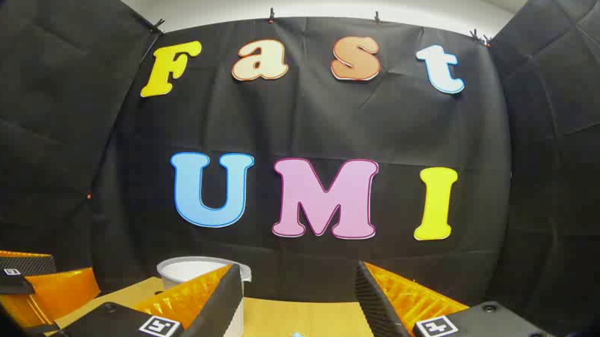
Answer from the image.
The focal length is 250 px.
The direct distance between the spot at pixel 354,136 and the white ribbed garbage bin near 185,271 works out to 0.684 m.
Of the spot at pixel 93,135 and the white ribbed garbage bin near 185,271, the one nearer the lens is the white ribbed garbage bin near 185,271.
In camera coordinates, the spot at pixel 354,136 has a depth of 0.781 m.
Relative to the camera, the spot at pixel 206,71 sits at a depth of 0.853 m.
